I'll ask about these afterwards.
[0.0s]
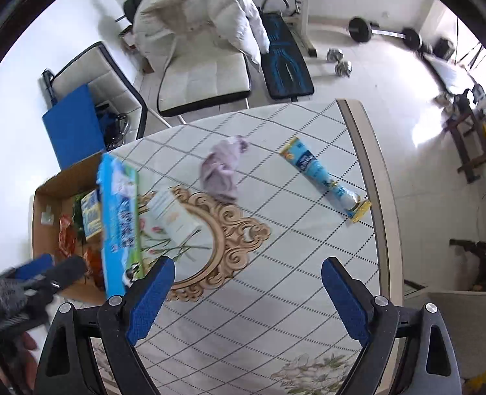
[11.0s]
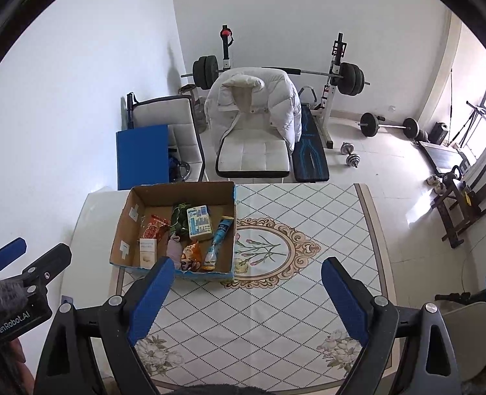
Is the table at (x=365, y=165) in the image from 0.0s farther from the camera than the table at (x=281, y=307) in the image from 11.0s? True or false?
False
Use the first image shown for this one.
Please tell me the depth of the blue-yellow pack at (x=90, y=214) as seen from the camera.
31.7 cm
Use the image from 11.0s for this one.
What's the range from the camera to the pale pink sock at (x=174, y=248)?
51.0 cm
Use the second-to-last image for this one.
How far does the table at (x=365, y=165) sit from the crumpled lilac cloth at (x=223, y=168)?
25.7 cm
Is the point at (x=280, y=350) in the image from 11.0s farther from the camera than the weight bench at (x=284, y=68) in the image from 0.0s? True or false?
False
